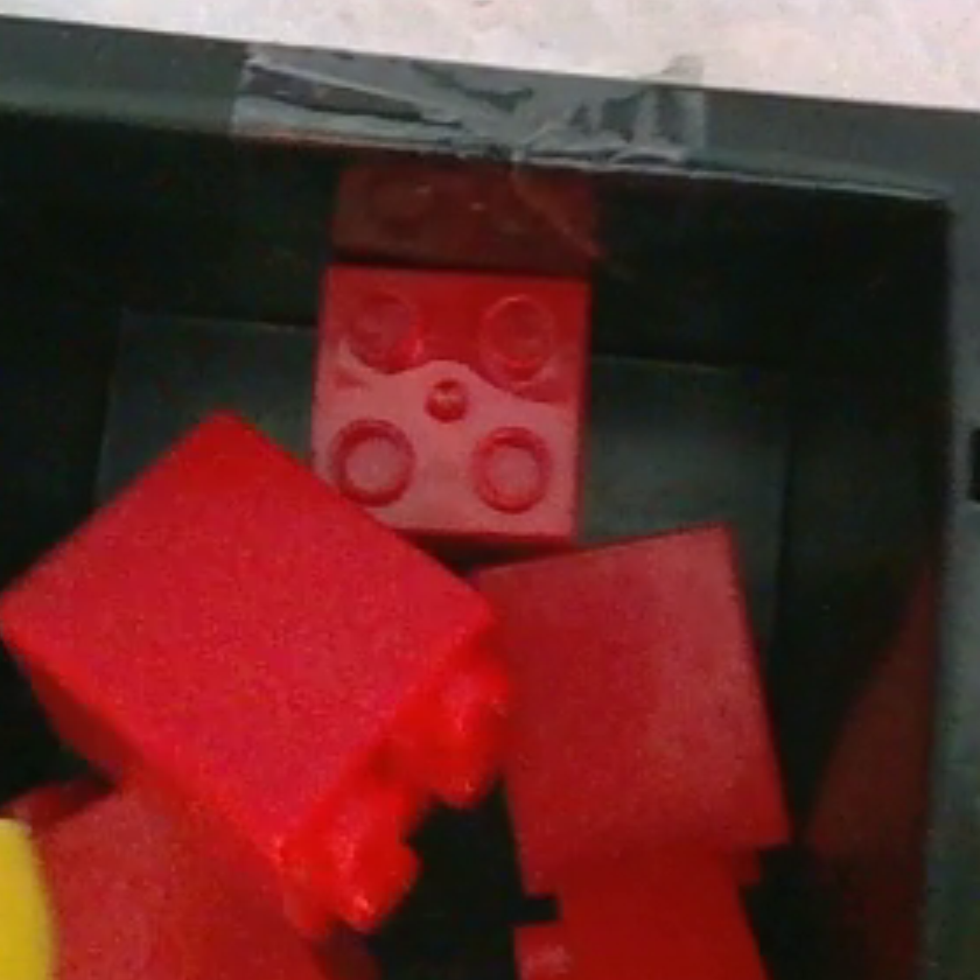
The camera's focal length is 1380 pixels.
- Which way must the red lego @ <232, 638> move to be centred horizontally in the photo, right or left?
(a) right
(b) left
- (a)
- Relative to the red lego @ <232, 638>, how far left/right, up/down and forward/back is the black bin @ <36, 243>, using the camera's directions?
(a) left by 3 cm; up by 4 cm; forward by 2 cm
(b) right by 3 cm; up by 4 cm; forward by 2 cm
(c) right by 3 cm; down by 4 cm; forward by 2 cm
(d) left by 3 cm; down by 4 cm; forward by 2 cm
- (a)
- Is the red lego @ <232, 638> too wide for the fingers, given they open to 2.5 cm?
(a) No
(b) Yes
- (b)
